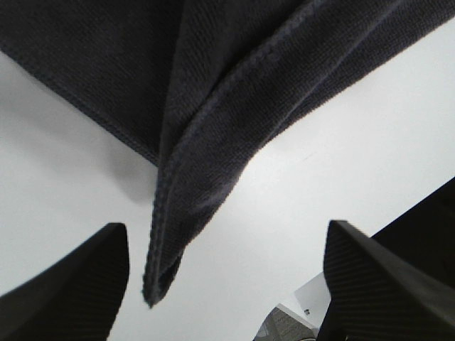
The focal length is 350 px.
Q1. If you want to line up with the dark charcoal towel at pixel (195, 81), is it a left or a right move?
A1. left

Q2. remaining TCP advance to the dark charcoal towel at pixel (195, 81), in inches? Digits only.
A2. 1.0

